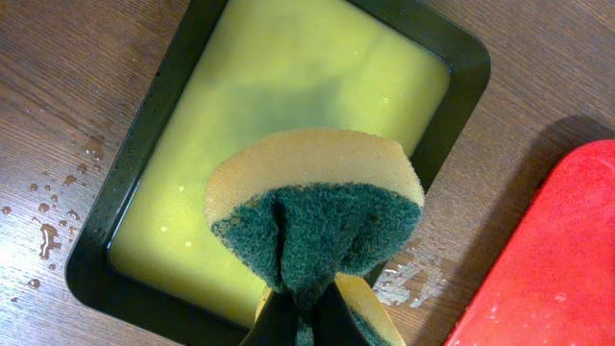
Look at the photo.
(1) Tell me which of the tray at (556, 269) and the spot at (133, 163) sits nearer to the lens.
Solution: the spot at (133, 163)
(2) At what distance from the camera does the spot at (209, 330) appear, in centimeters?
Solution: about 23.3 cm
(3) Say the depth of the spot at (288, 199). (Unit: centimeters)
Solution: about 6.5 cm
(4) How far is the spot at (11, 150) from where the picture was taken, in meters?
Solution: about 0.219 m
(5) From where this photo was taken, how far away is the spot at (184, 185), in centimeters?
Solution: about 23.0 cm
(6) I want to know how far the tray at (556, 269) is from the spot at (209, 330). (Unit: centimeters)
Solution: about 29.8 cm
